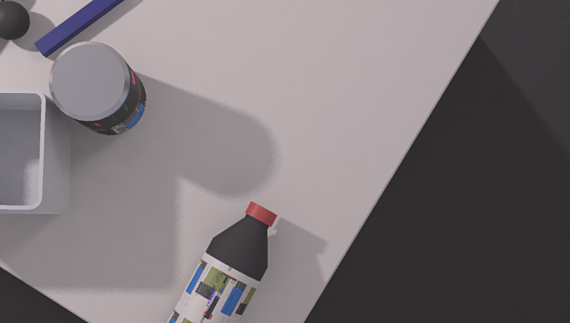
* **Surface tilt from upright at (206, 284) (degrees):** 64 deg
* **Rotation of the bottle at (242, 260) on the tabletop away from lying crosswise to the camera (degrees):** 62 deg
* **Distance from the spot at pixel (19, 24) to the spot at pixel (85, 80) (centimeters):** 14 cm
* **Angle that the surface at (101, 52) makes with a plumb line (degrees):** 90 deg
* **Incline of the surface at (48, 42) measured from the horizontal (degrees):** 0 deg
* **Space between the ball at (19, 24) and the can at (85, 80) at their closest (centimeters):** 7 cm
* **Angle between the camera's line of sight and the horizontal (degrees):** 84 deg
